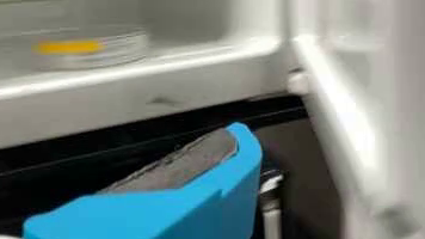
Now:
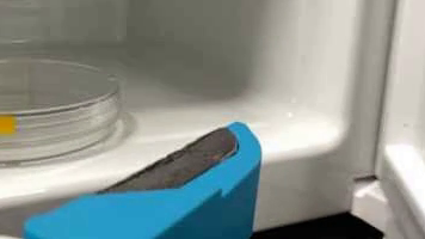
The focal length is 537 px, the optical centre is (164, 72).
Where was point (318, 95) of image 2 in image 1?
[262, 24]
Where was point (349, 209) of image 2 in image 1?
[285, 87]
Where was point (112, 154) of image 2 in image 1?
[148, 62]
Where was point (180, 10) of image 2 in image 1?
out of view
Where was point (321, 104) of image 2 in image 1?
[264, 29]
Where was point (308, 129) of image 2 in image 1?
[257, 44]
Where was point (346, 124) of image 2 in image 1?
[278, 38]
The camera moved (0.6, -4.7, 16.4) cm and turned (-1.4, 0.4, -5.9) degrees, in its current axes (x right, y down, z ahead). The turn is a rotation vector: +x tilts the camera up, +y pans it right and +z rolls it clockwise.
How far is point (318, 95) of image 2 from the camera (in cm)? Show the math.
Match in image 1: (262, 24)
Lens distortion: small
Corrected for the turn = (262, 24) rotated by (1.4, -0.4, 5.9) degrees = (263, 21)
Parallax in y = 21 - 95 = -74 px
Pixels from centre = 21 - 72 = -51 px
Depth = (focal length * move down - pixels from centre * move ahead) / parallax = (537 * (-4.7) - (-51) * 16.4) / (-74) = (-2523.9 - (-836.4)) / (-74) = -1687.5 / (-74) = 22.8 cm
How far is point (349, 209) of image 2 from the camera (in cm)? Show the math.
Match in image 1: (285, 87)
Lens distortion: small
Corrected for the turn = (285, 87) rotated by (1.4, -0.4, 5.9) degrees = (279, 86)
Parallax in y = 86 - 209 = -123 px
Pixels from centre = 86 - 72 = 14 px
Depth = (focal length * move down - pixels from centre * move ahead) / parallax = (537 * (-4.7) - 14 * 16.4) / (-123) = (-2523.9 - 229.6) / (-123) = -2753.5 / (-123) = 22.4 cm
